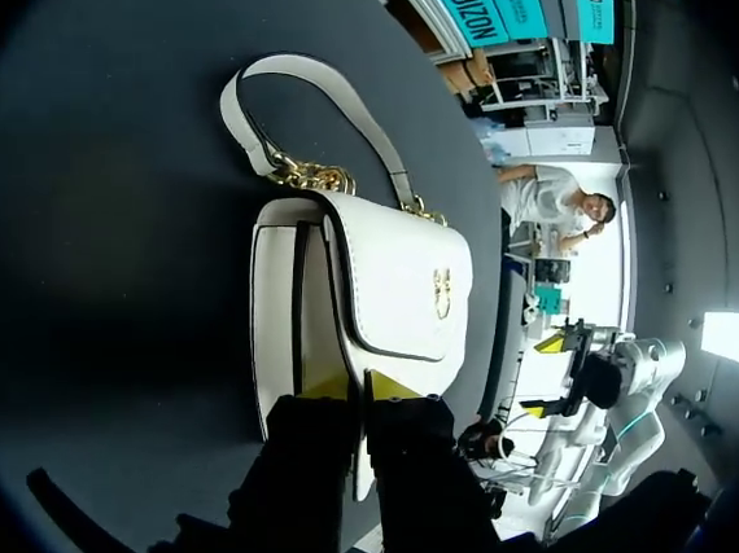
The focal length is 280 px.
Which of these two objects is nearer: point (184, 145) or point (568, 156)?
point (184, 145)

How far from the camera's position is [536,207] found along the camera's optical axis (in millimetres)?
1496

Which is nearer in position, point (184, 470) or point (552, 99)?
point (184, 470)

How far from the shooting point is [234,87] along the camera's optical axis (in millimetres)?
99

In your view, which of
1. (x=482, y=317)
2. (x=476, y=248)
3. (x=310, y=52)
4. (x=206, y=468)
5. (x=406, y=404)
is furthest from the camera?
(x=482, y=317)

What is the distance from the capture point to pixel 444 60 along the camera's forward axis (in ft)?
2.39

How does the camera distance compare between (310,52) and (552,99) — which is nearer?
(310,52)

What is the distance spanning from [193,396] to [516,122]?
438.3cm

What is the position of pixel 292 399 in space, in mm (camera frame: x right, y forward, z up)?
(-25, 82, -41)

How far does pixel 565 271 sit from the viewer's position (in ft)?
11.76

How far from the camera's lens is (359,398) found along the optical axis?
3.84 inches

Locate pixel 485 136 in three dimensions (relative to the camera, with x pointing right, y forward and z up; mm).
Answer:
(1580, 3127, 1882)

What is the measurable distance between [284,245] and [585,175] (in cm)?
512.2

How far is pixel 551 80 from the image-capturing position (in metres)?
2.18

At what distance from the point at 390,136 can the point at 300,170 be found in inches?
5.83

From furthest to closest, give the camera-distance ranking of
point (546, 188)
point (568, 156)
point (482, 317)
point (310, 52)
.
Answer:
point (568, 156), point (546, 188), point (482, 317), point (310, 52)

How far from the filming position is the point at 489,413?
41.36 inches

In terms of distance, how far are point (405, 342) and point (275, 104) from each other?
157 mm

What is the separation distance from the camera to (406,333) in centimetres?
12.8

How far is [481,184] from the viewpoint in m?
0.55

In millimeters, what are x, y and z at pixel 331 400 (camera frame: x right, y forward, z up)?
(-12, 84, -41)

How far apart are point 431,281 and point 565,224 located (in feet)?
6.16
